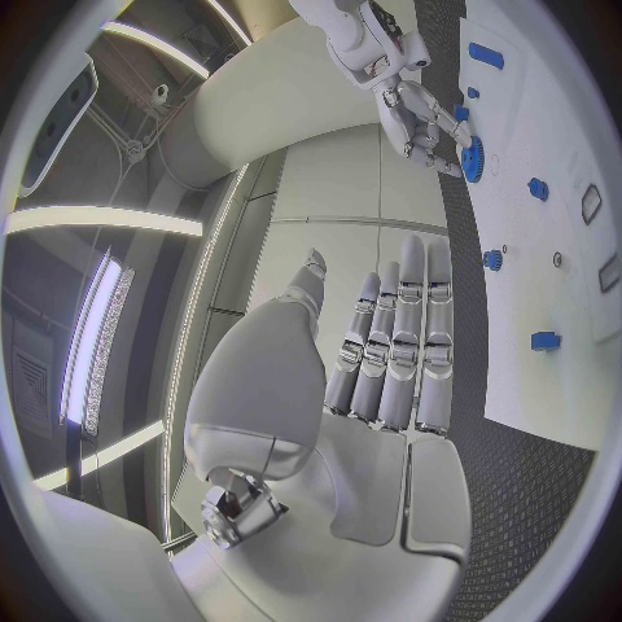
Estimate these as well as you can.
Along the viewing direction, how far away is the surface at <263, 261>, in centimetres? Around 114.4 cm.
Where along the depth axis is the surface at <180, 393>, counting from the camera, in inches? Roughly 52.3 in.
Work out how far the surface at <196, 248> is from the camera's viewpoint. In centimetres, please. 138.0 cm.
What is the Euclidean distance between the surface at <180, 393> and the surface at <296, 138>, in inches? Just about 81.3 in.
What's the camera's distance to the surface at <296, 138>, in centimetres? Around 111.7 cm.
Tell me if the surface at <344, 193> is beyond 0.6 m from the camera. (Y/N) Y
